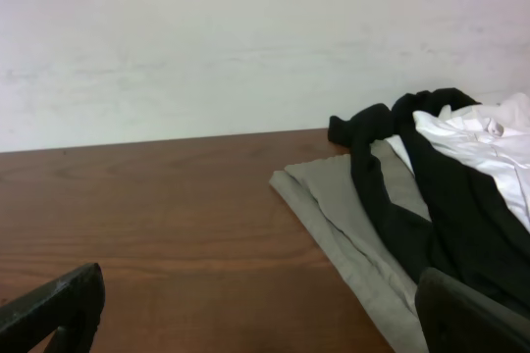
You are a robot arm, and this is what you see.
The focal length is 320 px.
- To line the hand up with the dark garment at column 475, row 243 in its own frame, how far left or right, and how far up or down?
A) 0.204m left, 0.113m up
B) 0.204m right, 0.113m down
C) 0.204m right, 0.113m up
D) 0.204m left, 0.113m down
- B
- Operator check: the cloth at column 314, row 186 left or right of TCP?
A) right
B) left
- A
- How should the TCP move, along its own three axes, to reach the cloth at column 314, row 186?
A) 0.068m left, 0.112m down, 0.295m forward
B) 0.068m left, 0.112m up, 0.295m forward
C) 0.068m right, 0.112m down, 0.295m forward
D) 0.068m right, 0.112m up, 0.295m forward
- C
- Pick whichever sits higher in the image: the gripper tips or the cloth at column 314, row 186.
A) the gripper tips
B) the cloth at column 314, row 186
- B
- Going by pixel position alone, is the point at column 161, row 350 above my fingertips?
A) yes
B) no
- B
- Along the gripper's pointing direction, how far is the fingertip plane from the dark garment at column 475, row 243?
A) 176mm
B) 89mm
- A
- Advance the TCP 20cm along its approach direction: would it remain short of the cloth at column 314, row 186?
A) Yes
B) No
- A
